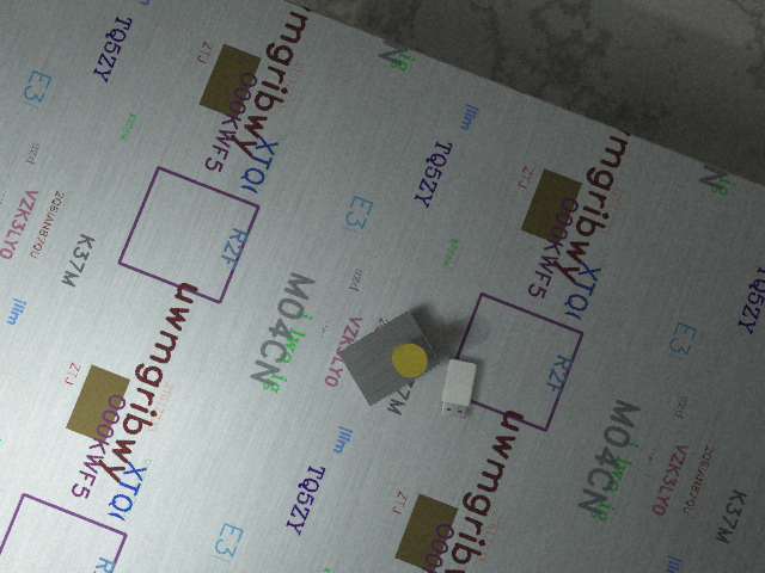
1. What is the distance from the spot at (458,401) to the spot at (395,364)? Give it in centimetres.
8.3
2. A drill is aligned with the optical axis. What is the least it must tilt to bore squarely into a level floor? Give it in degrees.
3
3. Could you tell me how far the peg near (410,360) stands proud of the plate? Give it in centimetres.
4.2
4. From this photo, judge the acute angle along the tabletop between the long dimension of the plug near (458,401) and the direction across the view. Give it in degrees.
79
